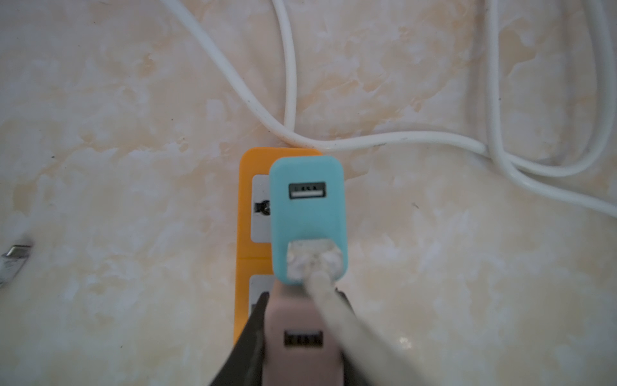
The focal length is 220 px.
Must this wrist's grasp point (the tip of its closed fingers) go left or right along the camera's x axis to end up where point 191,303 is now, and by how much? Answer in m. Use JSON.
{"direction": "left", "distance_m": 0.072}

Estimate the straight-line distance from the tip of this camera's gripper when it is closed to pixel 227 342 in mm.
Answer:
78

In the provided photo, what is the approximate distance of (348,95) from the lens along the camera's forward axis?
0.495ft

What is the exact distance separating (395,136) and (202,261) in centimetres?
15.3

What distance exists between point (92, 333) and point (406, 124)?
243mm

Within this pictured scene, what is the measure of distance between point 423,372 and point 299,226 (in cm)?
14.7

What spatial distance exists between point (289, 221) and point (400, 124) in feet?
0.384

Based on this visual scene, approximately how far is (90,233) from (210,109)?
0.107m

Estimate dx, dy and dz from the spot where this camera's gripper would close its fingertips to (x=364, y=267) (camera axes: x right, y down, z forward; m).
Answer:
(0.042, 0.001, 0.050)

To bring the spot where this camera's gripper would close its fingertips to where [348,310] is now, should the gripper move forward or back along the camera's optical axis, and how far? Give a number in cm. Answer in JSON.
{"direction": "back", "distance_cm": 2.6}

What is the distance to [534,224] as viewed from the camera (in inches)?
5.96

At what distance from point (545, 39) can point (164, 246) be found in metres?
0.304

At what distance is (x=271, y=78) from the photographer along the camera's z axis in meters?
0.149

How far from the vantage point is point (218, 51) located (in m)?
0.149

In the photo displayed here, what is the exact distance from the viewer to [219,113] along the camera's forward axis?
147mm

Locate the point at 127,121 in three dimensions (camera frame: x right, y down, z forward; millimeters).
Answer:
(-116, -39, 144)

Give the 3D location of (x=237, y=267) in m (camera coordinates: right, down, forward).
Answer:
(-0.031, 0.037, 0.103)

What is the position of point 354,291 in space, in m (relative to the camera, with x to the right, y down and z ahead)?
(0.036, 0.066, 0.144)

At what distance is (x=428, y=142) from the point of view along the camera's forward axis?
0.497 ft

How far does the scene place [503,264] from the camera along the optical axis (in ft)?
0.489

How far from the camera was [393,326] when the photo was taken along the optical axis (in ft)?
0.472

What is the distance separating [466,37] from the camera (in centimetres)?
15.7
